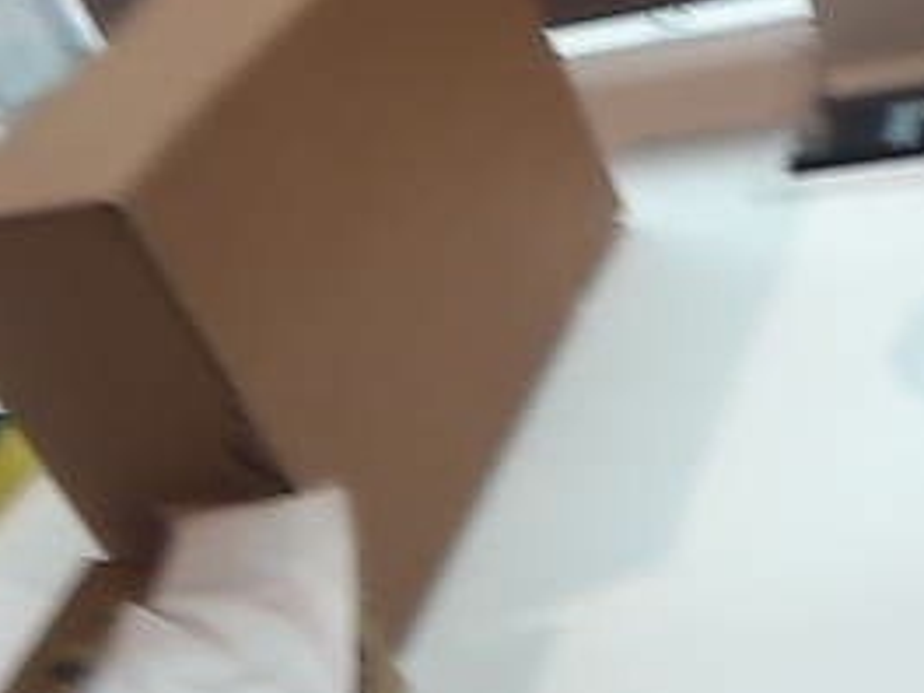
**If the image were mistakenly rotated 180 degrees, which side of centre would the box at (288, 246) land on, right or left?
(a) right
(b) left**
a

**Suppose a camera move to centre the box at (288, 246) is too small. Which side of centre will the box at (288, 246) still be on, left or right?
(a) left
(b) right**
a

